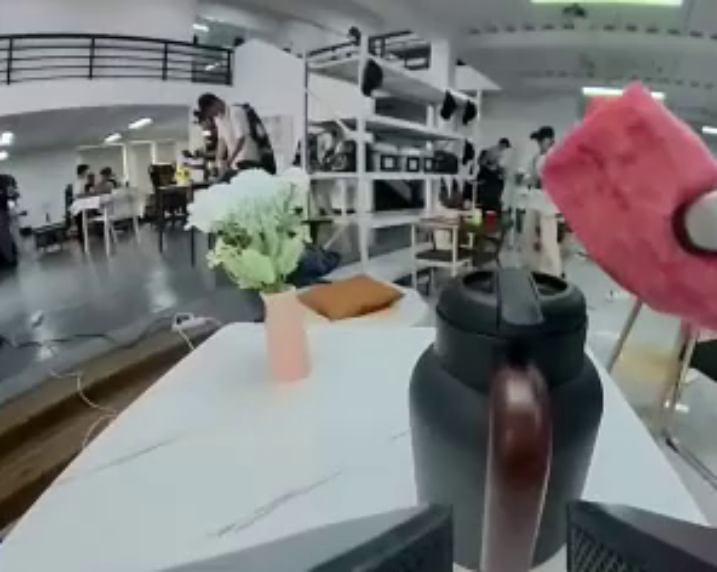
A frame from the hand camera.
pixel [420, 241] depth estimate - 123.5 in
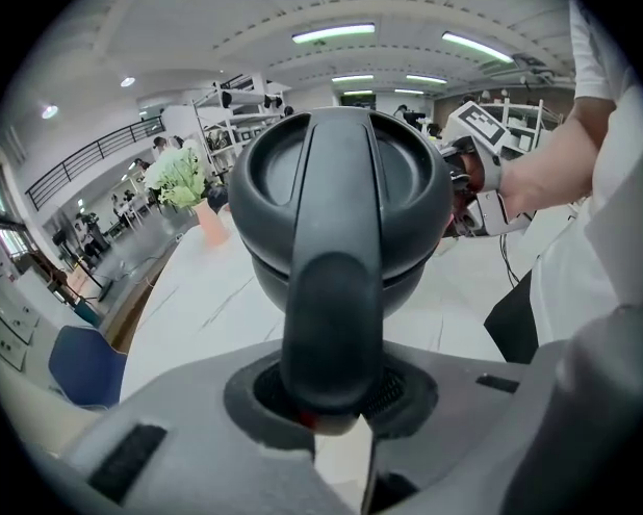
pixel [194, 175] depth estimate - 12.2 in
